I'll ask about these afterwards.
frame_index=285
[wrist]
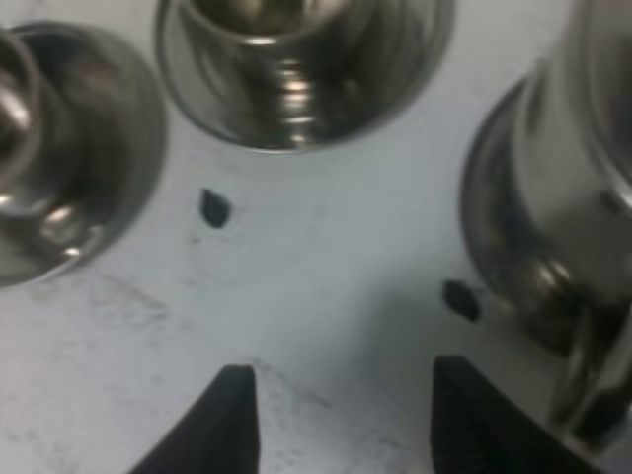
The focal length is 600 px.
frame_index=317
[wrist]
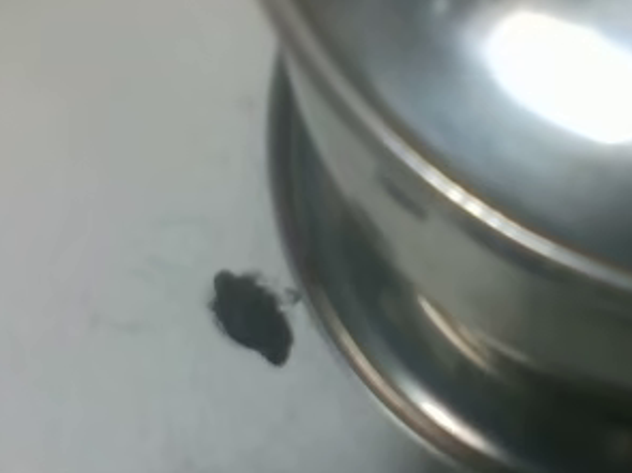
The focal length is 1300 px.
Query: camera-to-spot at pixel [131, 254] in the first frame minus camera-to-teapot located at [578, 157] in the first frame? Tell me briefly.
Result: 82 mm behind.
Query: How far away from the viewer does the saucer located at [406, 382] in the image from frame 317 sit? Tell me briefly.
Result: Looks like 159 mm.
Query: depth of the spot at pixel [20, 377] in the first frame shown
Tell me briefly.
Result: About 193 mm from the camera.
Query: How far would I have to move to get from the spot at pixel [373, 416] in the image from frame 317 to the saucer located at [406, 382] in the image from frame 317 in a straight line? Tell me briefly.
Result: Just about 6 mm.
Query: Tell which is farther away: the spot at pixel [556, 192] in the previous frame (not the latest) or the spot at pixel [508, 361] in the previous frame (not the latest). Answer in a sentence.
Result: The spot at pixel [508, 361] in the previous frame (not the latest) lies farther out.
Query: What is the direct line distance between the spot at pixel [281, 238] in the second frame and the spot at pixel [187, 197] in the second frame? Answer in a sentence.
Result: It's about 13 mm.
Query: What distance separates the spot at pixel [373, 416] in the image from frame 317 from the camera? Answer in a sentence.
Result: It's 159 mm away.
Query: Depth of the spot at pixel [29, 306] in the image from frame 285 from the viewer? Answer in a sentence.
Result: The depth is 198 mm.
